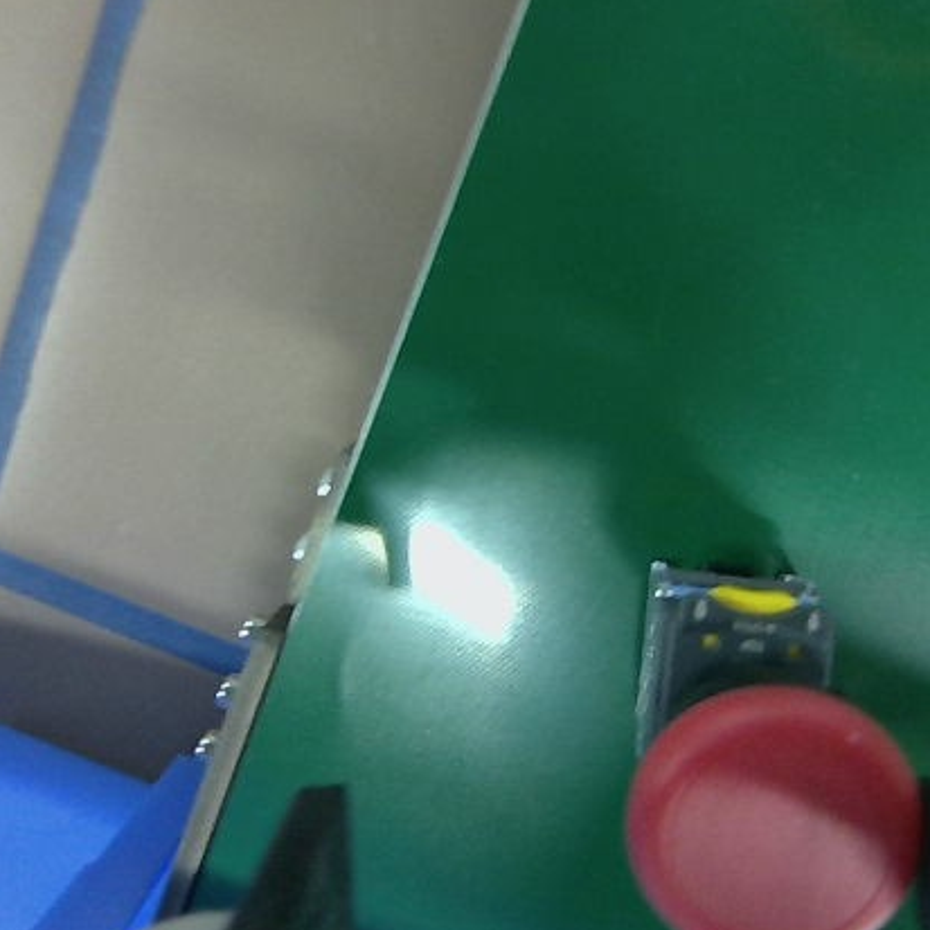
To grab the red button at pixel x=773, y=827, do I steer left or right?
Right.
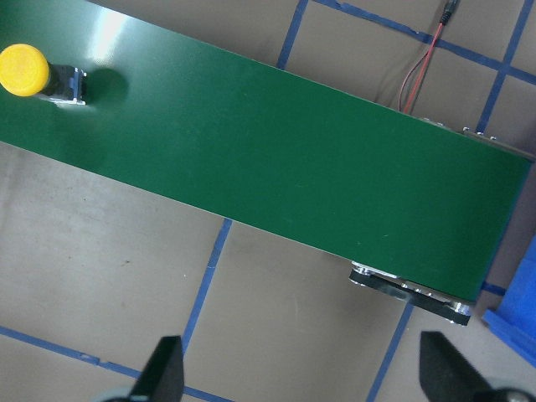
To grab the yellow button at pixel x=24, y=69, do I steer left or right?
Left.
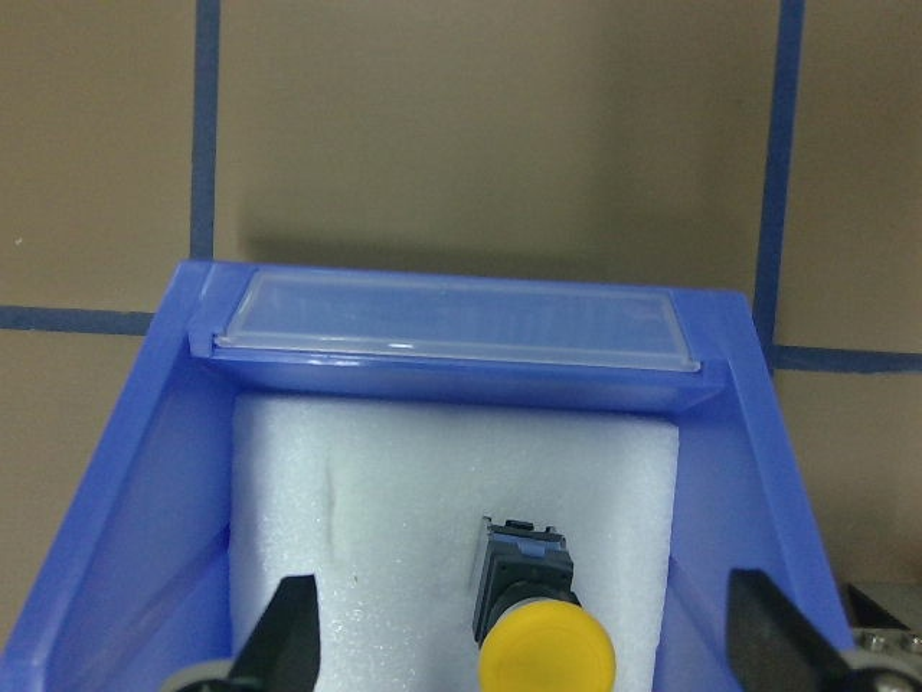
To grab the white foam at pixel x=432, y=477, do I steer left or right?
Left.
